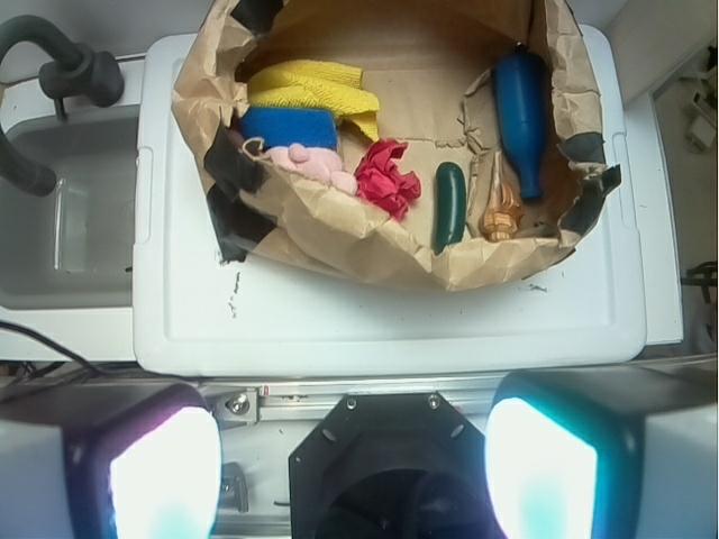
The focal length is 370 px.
### Give a pixel on a white lid, and its distance along the optical axis in cm.
382,321, 28.9 centimetres

